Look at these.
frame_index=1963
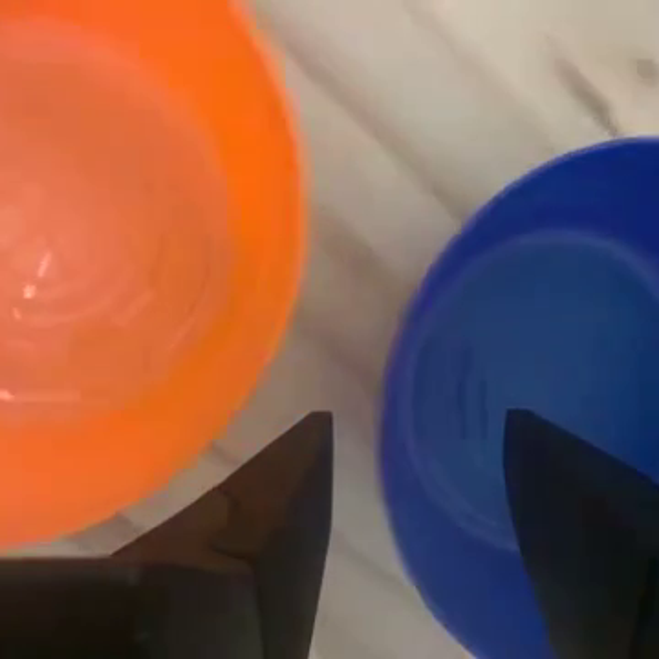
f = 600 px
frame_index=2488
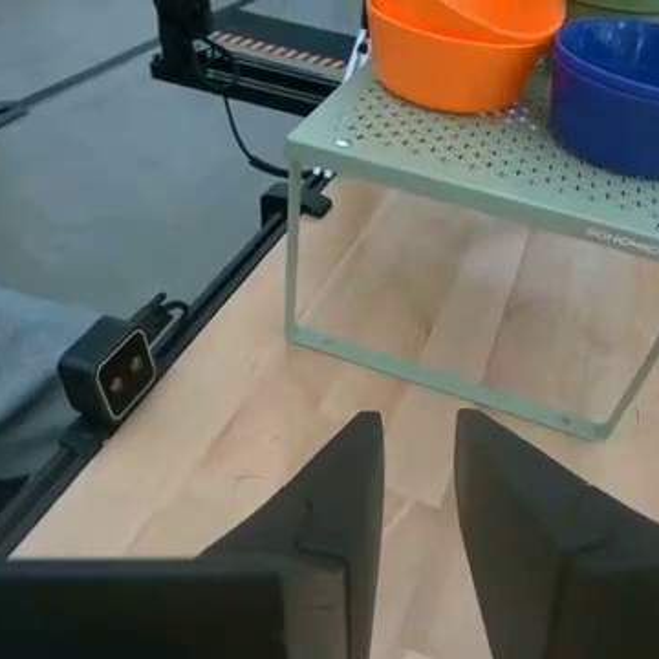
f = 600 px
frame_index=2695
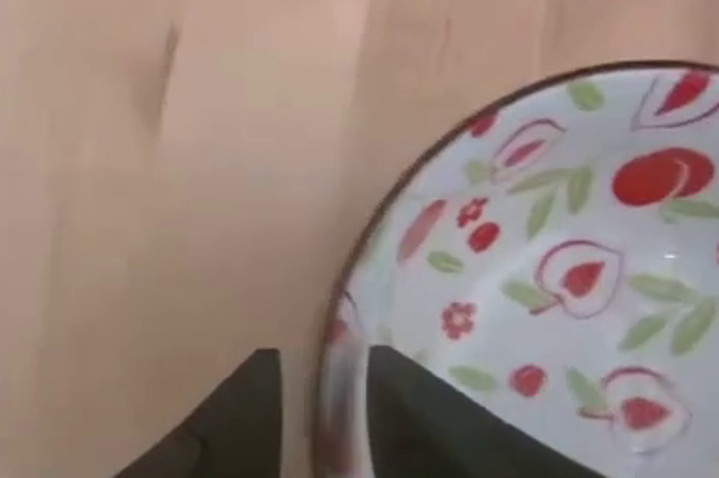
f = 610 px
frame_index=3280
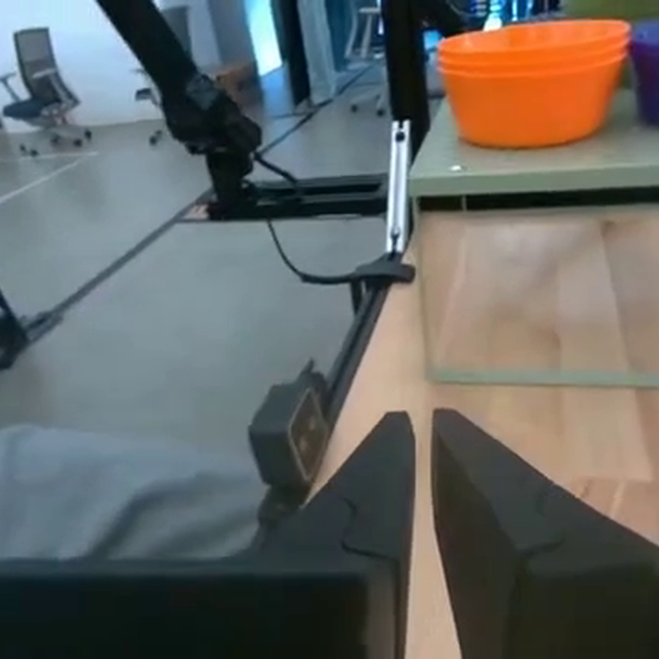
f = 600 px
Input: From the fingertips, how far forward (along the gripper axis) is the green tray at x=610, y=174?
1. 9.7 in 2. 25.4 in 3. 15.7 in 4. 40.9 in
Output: 1
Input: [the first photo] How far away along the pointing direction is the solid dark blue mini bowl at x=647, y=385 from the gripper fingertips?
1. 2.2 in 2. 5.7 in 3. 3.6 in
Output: 1
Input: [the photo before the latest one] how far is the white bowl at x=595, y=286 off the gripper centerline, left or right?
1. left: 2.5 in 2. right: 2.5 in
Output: 2
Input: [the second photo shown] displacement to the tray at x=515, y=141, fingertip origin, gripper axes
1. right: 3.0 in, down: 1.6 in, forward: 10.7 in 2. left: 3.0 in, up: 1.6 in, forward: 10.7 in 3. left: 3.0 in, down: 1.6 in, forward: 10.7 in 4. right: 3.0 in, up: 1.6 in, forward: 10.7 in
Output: 4
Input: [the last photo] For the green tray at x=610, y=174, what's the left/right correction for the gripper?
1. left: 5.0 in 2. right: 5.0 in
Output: 2
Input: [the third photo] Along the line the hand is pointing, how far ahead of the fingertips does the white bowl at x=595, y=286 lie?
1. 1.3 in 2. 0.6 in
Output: 1
